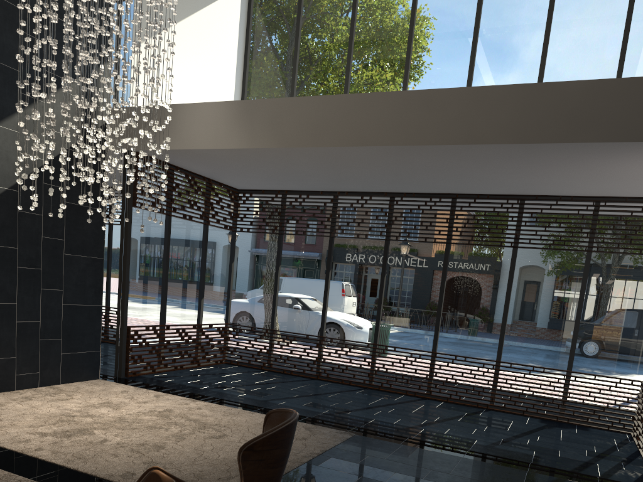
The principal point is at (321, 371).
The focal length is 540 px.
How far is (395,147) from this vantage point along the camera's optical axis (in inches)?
206

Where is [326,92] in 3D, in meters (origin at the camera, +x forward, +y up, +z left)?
(7.87, 4.05, -0.07)

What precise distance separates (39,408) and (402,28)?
6.64 metres

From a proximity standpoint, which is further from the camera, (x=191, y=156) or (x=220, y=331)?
(x=220, y=331)

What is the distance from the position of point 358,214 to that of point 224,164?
202 cm

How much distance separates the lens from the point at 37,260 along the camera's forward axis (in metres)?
5.70

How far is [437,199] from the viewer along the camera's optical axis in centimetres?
735

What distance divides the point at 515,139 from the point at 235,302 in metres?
5.23

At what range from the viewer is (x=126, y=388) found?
250 inches

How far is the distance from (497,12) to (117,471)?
278 inches

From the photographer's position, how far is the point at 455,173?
19.9 feet

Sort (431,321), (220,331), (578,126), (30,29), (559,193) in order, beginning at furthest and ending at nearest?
1. (220,331)
2. (431,321)
3. (559,193)
4. (30,29)
5. (578,126)

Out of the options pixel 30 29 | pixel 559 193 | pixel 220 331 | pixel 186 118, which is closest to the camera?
pixel 30 29

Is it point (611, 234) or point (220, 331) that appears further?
point (220, 331)

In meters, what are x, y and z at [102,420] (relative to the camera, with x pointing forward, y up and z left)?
(4.89, -0.45, 1.98)

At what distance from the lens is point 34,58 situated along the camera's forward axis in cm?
447

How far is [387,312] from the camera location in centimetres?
779

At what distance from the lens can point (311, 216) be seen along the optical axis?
807cm

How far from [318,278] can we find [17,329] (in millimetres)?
4158

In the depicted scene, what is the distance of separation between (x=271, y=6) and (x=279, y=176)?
2989mm

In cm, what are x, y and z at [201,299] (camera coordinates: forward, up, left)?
(820, 109, 182)

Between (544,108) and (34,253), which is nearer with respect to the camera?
(544,108)

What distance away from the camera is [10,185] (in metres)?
5.31
